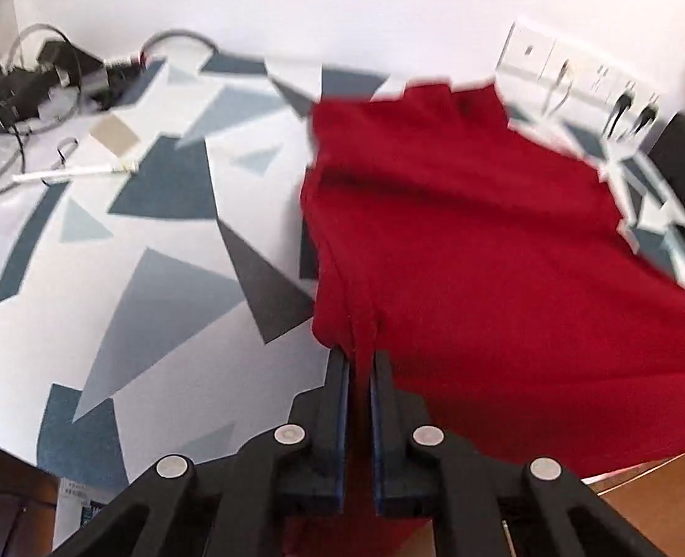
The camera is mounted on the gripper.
lens-to-surface at [577, 112] distance ... 601 mm
spatial distance the surface at [577, 112] to the surface at [255, 286] ... 702 mm
z offset the surface at [77, 322] from the surface at [131, 445] ... 37 mm
the surface at [121, 312] depth value ... 265 mm
camera range to the surface at [341, 447] ... 75 mm
the surface at [85, 330] distance to camera ... 250 mm
